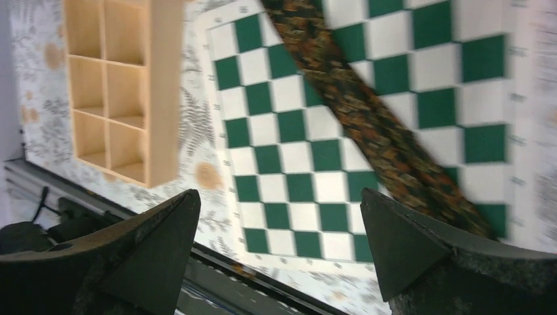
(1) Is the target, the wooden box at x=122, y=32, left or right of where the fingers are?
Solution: Left
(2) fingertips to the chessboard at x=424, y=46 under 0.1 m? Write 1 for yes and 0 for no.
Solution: 0
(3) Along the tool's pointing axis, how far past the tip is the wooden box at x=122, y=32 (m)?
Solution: 0.283 m
